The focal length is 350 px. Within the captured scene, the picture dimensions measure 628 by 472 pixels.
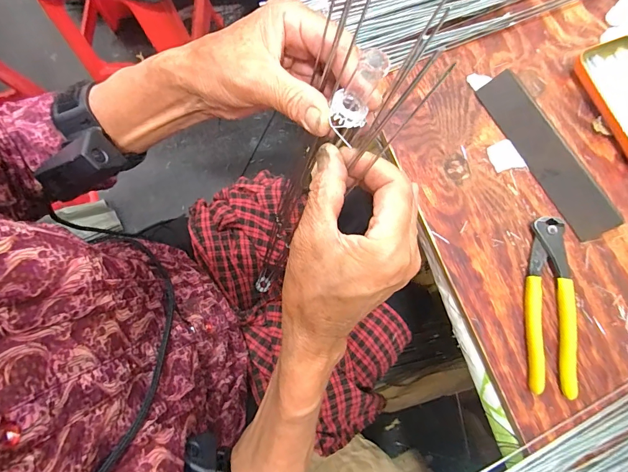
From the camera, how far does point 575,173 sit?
1.156 feet

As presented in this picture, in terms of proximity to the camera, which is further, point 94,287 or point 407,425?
point 407,425

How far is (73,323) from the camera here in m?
0.20

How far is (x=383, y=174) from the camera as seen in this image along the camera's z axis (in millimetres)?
208

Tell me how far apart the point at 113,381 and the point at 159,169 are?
1.06 m

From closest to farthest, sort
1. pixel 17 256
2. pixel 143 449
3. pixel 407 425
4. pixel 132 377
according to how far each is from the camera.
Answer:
pixel 17 256
pixel 143 449
pixel 132 377
pixel 407 425

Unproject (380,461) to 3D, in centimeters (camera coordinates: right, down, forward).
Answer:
(14.8, 50.5, 79.3)

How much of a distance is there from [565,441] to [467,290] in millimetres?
155

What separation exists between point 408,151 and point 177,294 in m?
0.30

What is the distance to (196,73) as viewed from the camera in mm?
235

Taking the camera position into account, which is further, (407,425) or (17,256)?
(407,425)

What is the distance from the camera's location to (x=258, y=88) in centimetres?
21.5

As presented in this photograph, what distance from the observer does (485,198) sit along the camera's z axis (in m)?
0.37

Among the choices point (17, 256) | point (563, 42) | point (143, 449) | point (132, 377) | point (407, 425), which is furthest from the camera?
point (407, 425)

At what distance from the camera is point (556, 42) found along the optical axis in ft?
1.37

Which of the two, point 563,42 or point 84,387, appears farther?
point 563,42

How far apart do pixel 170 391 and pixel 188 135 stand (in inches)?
41.72

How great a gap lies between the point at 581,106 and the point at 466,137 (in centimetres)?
13.7

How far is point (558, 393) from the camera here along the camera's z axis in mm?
329

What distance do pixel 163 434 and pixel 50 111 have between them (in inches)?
10.24

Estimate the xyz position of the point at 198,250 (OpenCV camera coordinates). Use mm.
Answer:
(-162, 20, 496)

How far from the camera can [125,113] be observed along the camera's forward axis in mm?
277

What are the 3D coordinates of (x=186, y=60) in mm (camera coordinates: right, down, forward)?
(-85, -118, 237)
